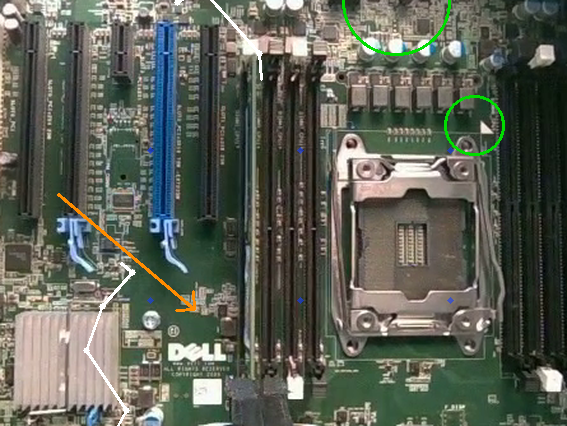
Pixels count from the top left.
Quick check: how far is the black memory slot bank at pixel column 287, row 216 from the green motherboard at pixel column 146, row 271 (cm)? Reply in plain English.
Roughly 7.0 centimeters in a straight line.
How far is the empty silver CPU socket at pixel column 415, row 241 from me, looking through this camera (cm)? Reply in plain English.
24.4 centimeters.
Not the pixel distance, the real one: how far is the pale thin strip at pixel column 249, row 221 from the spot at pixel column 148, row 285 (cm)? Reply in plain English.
Close to 5.5 centimeters.
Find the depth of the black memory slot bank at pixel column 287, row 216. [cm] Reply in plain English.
That's 23.5 centimeters.
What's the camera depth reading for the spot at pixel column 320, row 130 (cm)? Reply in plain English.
Estimated at 23.9 centimeters.
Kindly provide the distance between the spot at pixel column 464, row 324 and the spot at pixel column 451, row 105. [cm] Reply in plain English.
They're about 10.2 centimeters apart.
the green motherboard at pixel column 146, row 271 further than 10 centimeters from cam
yes
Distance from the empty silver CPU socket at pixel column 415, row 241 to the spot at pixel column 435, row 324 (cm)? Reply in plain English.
3.9 centimeters
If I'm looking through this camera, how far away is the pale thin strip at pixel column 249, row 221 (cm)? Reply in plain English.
I'd say 22.8 centimeters.
